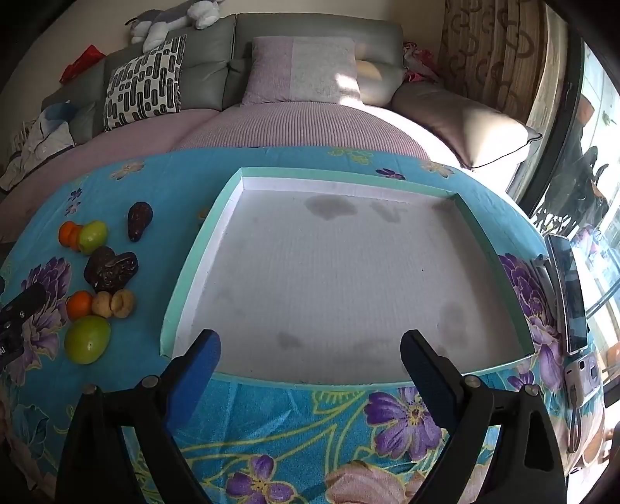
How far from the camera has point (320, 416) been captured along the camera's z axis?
13.2cm

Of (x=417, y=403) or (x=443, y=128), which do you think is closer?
(x=417, y=403)

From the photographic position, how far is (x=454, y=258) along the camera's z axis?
0.752 ft

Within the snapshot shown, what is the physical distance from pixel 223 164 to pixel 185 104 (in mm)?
743

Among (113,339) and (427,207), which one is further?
(427,207)

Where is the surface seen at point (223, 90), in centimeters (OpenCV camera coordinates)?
(-36.6, -75.3, 76.4)

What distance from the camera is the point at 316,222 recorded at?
0.250 meters

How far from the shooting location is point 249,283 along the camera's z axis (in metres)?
0.195

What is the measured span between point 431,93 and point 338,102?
1.278 ft

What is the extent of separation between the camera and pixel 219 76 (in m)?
0.722

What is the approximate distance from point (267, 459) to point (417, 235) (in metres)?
0.256

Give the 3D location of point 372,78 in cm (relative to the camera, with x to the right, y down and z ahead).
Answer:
(26.0, -76.1, 71.2)

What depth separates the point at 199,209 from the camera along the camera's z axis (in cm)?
26.6

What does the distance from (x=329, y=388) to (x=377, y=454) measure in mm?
59

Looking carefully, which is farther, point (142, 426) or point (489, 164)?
point (489, 164)

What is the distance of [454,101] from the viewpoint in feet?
1.735

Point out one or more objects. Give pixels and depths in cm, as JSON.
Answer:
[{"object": "teal tray", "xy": [194, 248], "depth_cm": 18.1}]

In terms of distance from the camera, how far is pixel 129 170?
34.1cm
